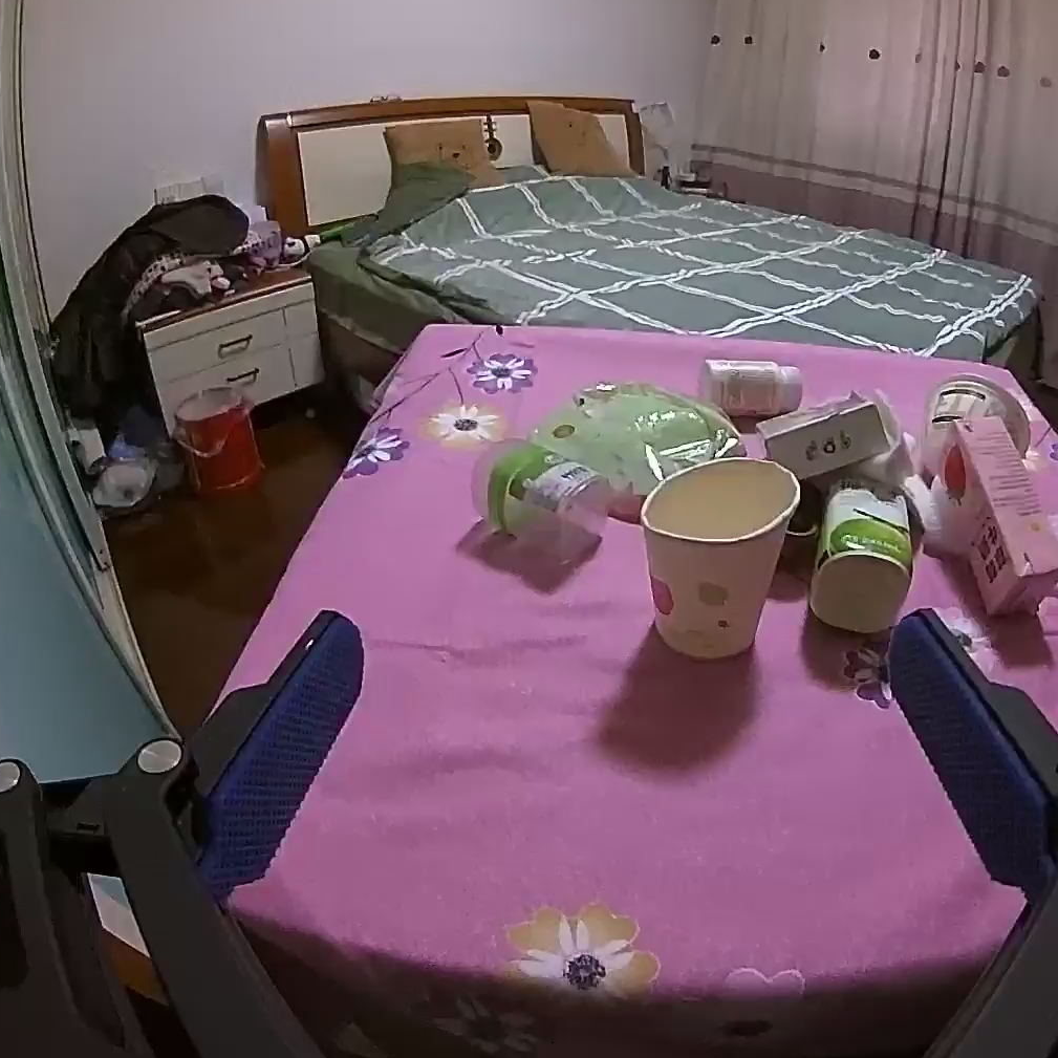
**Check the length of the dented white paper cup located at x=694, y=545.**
around 10.0 centimeters

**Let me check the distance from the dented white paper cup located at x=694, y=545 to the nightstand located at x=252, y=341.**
around 190.1 centimeters

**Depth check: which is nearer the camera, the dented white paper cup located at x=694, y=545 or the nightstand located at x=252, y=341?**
the dented white paper cup

